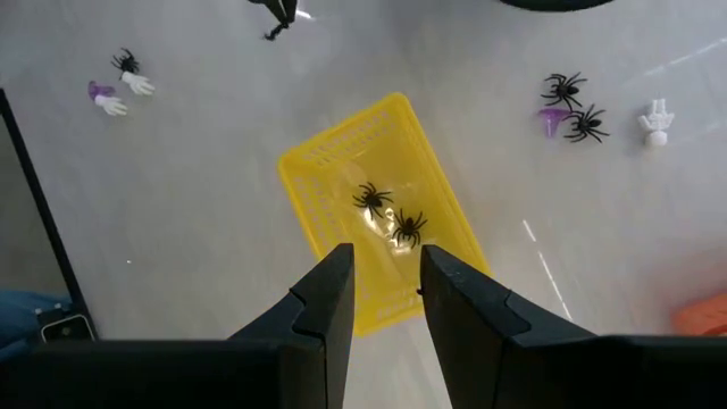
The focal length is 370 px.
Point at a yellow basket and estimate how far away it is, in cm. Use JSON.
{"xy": [375, 149], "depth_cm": 32.5}
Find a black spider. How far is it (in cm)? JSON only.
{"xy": [563, 90], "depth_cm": 29.1}
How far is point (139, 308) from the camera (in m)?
0.396
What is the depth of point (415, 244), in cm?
31.8
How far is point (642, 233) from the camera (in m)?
0.281
